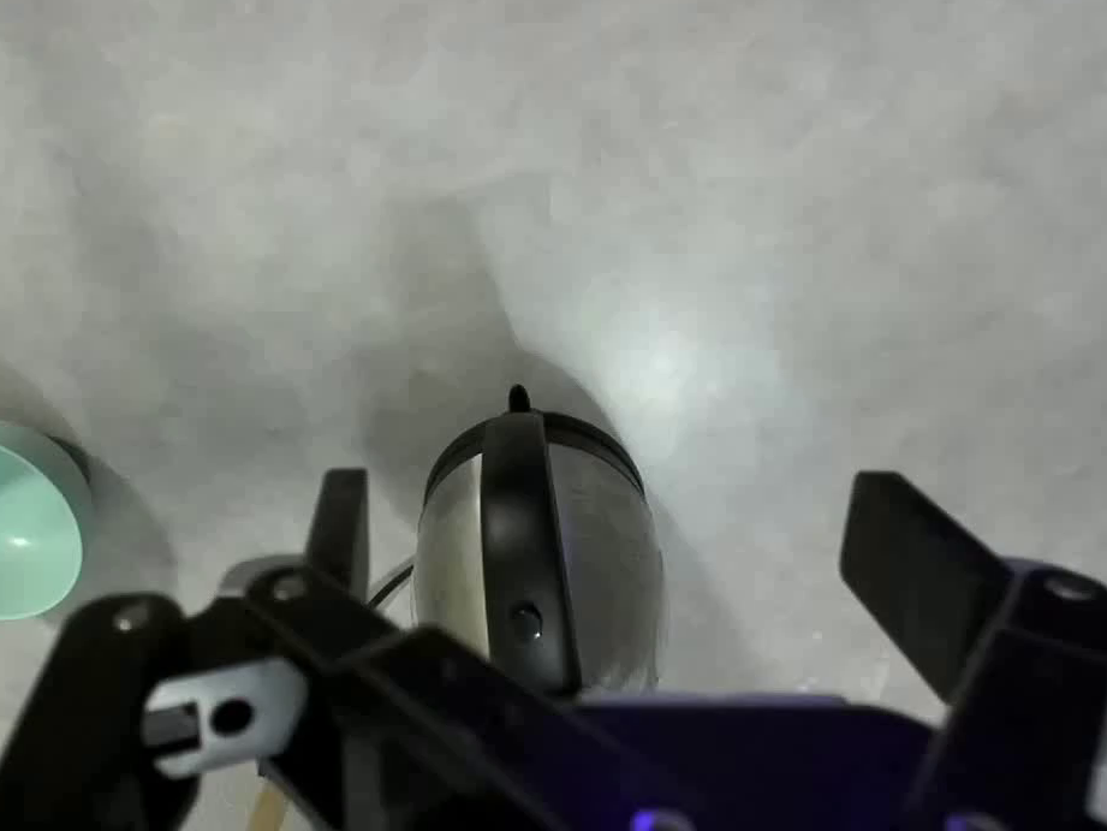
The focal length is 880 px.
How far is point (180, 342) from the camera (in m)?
0.617
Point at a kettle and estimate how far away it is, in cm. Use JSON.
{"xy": [603, 555], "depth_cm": 48.5}
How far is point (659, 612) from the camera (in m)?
0.511
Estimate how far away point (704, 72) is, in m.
0.514
